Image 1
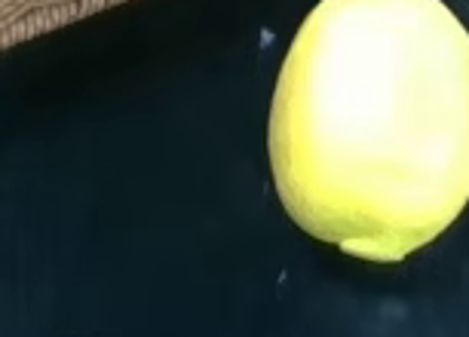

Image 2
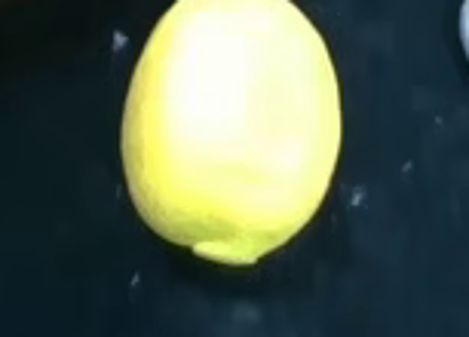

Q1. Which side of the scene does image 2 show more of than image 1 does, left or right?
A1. right

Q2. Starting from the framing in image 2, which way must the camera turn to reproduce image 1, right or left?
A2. left

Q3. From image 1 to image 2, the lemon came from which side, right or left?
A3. right

